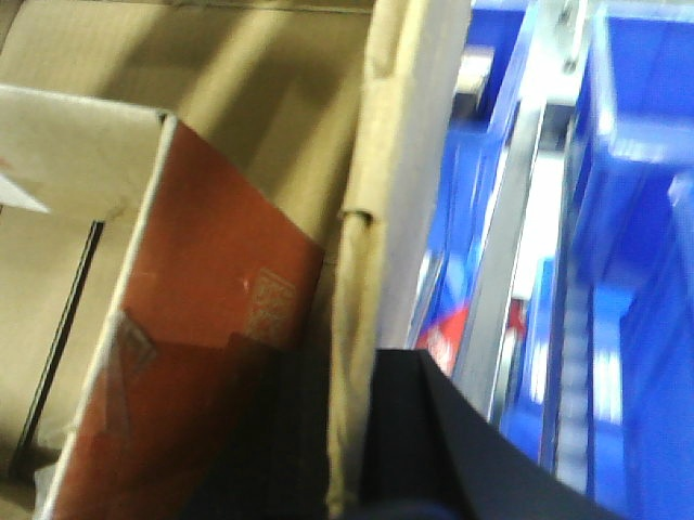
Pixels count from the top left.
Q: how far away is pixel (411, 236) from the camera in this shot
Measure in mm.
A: About 145 mm.
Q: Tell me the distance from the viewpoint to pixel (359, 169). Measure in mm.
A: It's about 82 mm away.
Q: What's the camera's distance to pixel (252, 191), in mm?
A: It's roughly 134 mm from the lens.
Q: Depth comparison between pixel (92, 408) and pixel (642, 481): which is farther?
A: Pixel (642, 481) is the more distant one.
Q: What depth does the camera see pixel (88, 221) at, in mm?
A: 277 mm from the camera.
